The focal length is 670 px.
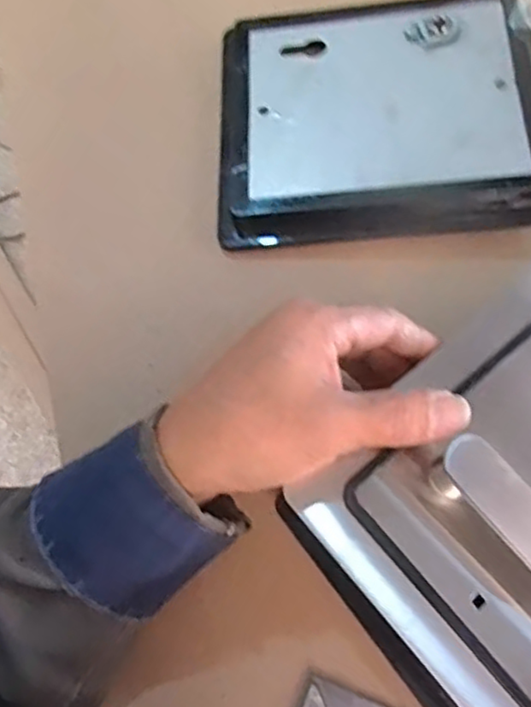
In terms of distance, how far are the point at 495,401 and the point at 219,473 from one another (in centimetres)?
15.5

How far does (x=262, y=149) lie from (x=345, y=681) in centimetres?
32.2

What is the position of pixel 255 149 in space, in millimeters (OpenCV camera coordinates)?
(-6, -133, 443)

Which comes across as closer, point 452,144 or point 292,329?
point 292,329

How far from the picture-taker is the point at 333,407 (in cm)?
28.0

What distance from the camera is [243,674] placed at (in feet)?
1.09

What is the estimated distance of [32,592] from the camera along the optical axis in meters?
0.29

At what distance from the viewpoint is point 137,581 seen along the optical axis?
0.29 meters

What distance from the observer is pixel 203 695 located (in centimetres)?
33.0

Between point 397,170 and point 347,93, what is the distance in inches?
2.95

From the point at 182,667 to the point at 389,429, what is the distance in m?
0.17

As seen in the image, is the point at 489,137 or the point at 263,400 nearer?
the point at 263,400

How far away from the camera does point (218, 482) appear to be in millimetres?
278

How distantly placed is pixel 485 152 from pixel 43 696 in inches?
15.15

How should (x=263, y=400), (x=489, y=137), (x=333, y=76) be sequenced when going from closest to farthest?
(x=263, y=400) < (x=489, y=137) < (x=333, y=76)

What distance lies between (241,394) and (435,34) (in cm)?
31.3

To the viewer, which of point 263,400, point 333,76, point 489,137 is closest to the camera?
point 263,400

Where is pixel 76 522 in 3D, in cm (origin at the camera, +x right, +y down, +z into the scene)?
(-8.2, 7.5, 28.9)

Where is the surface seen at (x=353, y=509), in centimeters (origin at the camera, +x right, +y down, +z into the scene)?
(4.0, 7.0, 29.5)

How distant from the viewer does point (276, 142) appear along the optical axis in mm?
443

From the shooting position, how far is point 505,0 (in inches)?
18.14

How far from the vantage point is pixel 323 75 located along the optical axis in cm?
46.2

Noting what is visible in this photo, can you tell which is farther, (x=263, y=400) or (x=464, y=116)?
(x=464, y=116)
